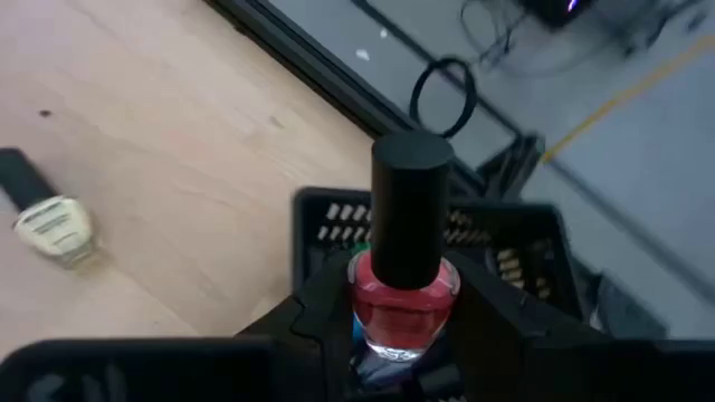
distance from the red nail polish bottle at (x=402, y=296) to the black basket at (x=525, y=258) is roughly 17.0 centimetres
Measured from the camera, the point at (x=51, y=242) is 16.0 centimetres away.
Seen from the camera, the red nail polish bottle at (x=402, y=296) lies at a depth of 8.2 centimetres.
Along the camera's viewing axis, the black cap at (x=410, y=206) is 7.0 centimetres out.
